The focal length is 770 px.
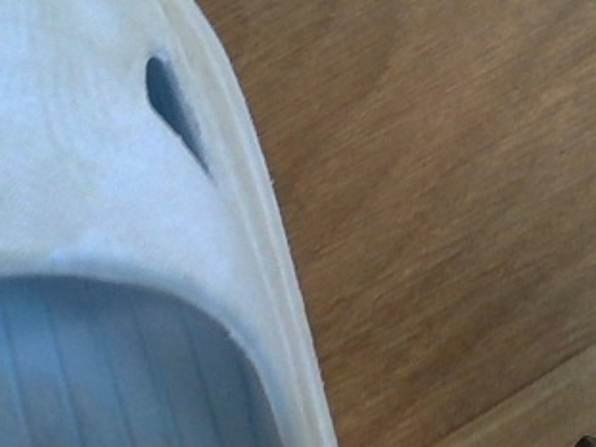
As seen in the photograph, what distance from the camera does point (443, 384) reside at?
0.475 feet

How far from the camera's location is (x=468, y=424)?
143 millimetres

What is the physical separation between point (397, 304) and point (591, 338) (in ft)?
0.117

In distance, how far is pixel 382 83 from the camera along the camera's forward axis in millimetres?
162

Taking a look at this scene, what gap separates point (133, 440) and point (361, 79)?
0.086 metres

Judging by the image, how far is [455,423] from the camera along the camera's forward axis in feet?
0.468

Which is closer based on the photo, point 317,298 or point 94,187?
point 94,187

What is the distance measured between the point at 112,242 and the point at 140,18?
0.171 ft

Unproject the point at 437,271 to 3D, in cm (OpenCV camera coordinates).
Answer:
(2.6, 0.9, 15.1)

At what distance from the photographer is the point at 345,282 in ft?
0.490

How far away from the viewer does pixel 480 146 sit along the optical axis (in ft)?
0.523

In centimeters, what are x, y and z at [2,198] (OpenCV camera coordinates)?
(-3.5, -0.3, 8.8)

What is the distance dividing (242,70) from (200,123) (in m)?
0.035

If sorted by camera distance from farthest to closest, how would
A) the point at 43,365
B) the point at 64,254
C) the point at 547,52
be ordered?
the point at 547,52
the point at 43,365
the point at 64,254

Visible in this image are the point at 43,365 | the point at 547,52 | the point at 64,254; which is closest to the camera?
the point at 64,254

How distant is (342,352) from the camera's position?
145 mm

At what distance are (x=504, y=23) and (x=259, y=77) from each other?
0.052 m

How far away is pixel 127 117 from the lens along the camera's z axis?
0.105 meters

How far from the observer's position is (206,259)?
98 millimetres

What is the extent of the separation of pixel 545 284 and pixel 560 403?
0.022 m

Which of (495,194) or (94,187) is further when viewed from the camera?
(495,194)

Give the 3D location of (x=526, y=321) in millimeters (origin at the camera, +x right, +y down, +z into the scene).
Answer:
(42, 19, 149)

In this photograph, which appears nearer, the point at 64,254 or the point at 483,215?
the point at 64,254
